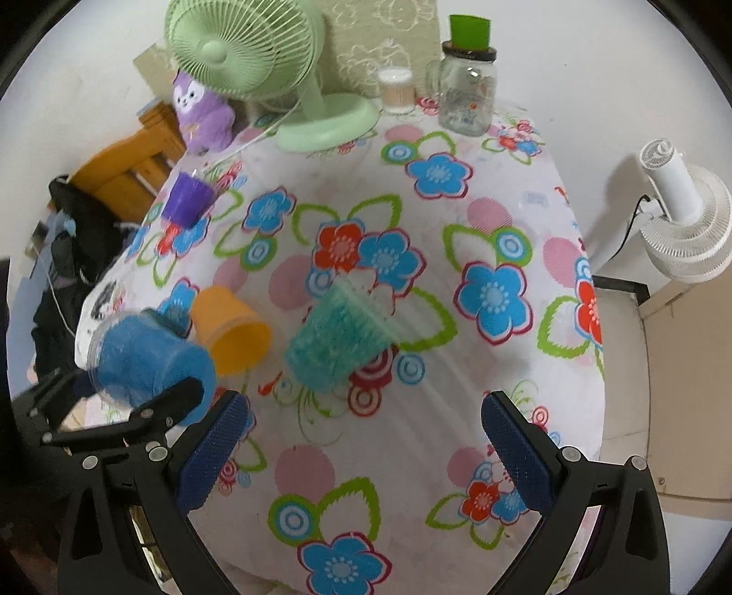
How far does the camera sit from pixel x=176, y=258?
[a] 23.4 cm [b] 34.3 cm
[b] 34.3 cm
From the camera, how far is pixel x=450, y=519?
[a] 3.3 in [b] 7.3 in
[b] 7.3 in
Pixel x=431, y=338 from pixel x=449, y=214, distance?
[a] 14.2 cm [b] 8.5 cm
[a] 14.2 cm
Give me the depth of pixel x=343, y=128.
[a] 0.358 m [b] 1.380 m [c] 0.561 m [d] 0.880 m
[a] 0.358 m
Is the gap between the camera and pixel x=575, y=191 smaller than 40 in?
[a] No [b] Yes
[b] Yes
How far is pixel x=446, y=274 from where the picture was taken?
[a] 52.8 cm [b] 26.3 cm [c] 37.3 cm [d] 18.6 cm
[b] 26.3 cm
